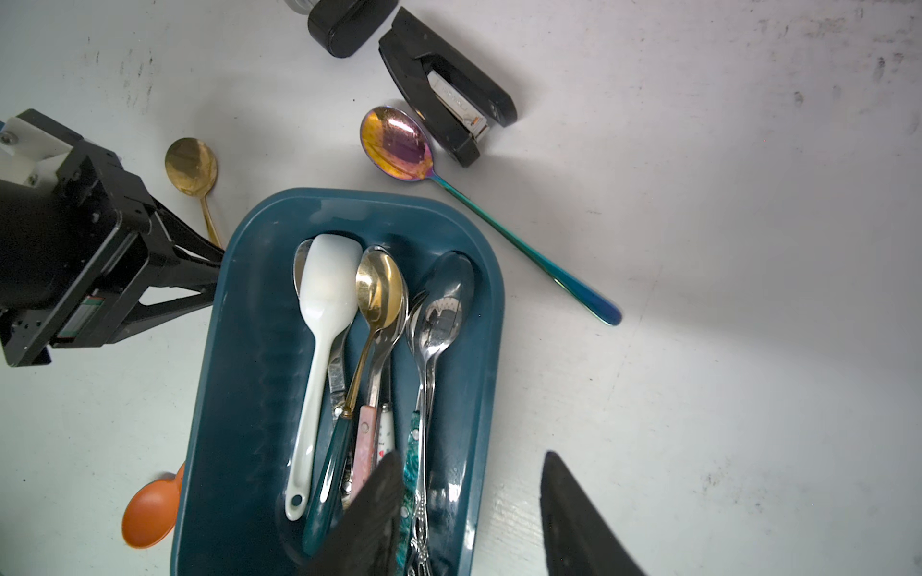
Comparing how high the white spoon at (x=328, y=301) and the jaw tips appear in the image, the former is higher.
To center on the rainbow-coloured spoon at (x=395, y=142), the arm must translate left.
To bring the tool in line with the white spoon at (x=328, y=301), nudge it left.
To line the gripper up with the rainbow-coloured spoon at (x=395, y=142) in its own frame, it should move 4.6 cm left and 7.2 cm up.
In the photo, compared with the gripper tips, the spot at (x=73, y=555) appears lower.
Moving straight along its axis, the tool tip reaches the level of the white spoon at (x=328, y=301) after 12.5 cm.
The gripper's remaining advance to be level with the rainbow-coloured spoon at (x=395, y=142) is 17.4 cm.
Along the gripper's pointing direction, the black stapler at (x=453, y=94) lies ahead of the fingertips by 17.4 cm.
